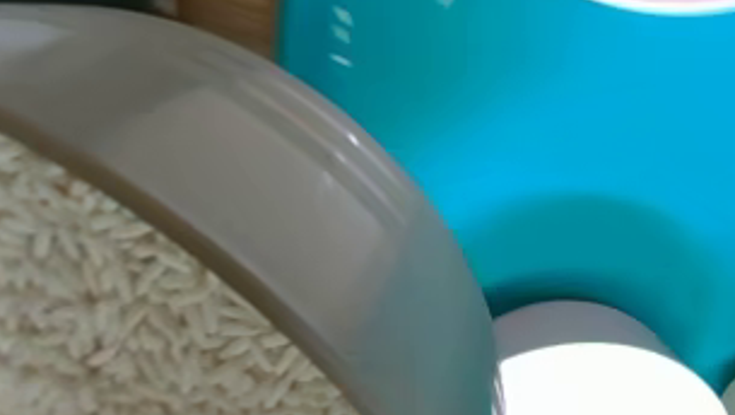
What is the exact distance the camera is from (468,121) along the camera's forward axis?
27.2 cm

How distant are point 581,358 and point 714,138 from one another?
0.093 metres

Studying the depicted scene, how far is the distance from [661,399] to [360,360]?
237mm

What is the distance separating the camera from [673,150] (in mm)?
271

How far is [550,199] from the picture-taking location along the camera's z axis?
0.925ft

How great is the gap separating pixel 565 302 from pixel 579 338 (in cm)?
3.2

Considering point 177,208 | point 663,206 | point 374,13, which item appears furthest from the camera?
point 663,206

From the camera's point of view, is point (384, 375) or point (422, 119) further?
point (422, 119)

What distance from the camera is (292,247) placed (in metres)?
0.074

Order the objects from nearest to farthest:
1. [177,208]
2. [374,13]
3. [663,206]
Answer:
1. [177,208]
2. [374,13]
3. [663,206]

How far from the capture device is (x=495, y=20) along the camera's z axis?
0.841 ft

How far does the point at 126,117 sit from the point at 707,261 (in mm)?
266

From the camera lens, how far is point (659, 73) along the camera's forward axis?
10.20 inches

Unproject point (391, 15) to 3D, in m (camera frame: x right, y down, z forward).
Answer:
(0.009, -0.063, 0.259)

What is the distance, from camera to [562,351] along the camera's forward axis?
26.1 centimetres

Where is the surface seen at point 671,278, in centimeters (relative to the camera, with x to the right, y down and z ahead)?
(11.9, 2.8, 29.4)

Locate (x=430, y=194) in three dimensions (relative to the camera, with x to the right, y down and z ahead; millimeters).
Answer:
(23, -5, 284)

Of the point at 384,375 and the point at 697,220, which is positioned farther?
the point at 697,220

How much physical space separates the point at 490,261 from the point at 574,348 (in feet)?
0.161

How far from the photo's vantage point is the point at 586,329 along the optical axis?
26.9 cm

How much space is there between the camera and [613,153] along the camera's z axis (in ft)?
0.895

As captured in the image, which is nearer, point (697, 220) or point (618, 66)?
point (618, 66)
